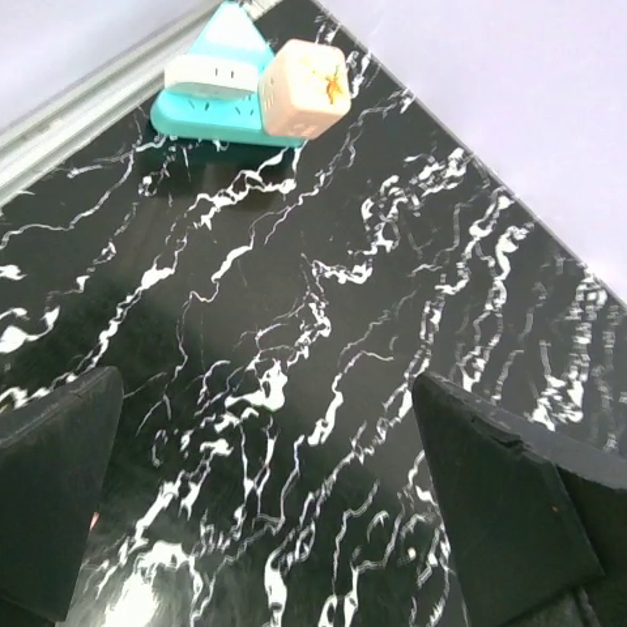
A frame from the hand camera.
Q1. gripper has to go left to reach the blue block? Yes or no?
A1. Yes

Q2. find the forward offset of the blue block from the fingertips along the gripper's axis
Use centimetres.
A2. Roughly 38.0 cm

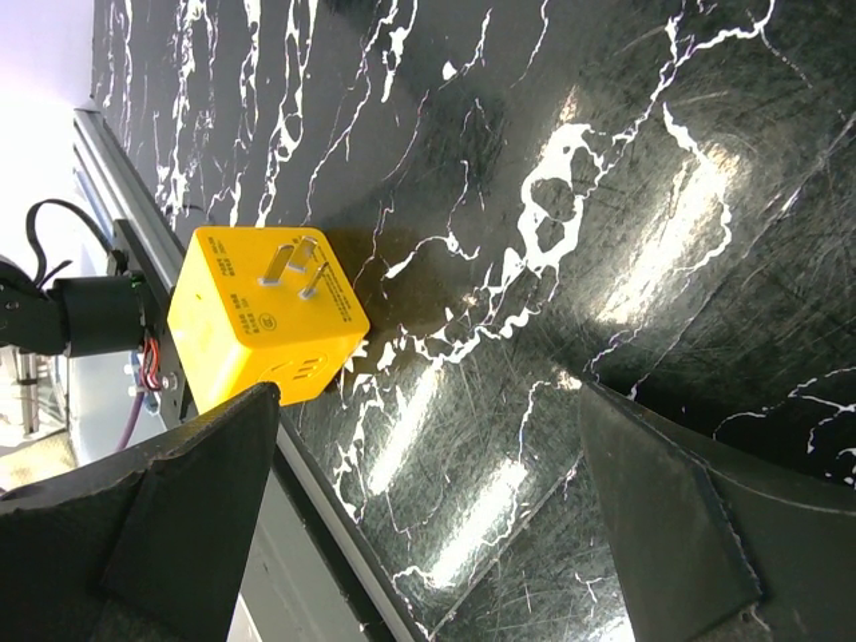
Q3. gripper has to go left to reach the yellow cube? Yes or no?
A3. Yes

Q4. find the forward offset of the yellow cube from the fingertips along the gripper's axis
Use centimetres.
A4. Roughly 5.3 cm

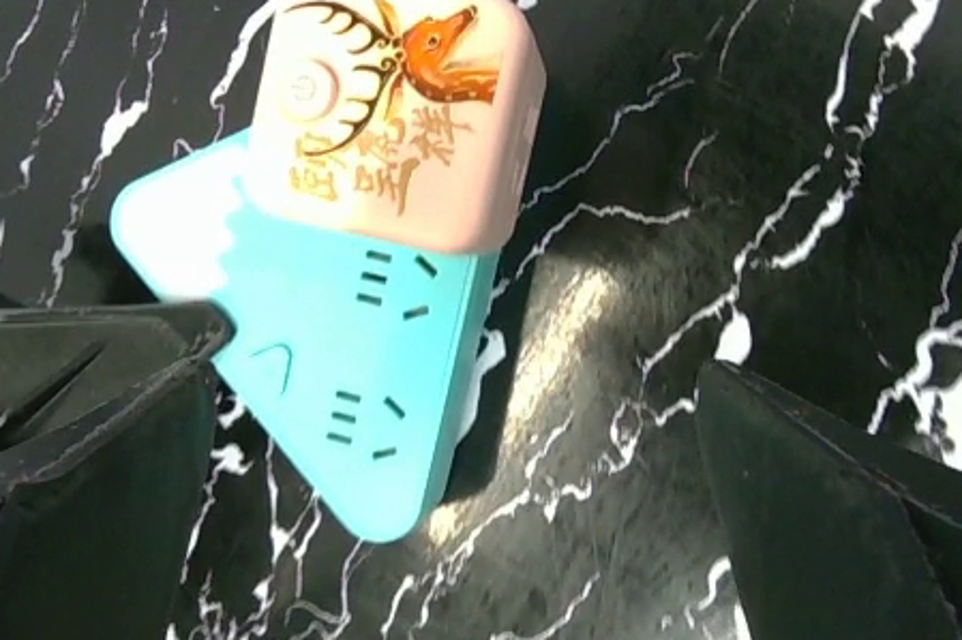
Q5. gripper has to go left to reach the socket at (352, 354)? Yes or no?
A5. Yes

Q6. find the forward offset of the socket at (352, 354) from the fingertips along the gripper's axis
Use centimetres.
A6. Roughly 5.7 cm

